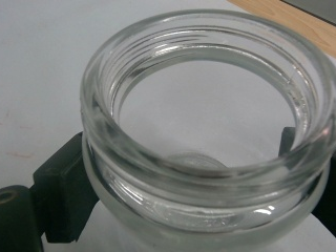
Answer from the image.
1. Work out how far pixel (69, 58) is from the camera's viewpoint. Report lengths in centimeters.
~22.0 cm.
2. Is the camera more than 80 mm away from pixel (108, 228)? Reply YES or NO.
YES.
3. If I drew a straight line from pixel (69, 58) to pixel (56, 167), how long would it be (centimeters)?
~18.1 cm.
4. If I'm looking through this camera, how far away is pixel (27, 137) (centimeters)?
~16.9 cm.
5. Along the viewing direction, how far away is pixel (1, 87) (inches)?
~7.8 in.
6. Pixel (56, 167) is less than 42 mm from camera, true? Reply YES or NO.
NO.
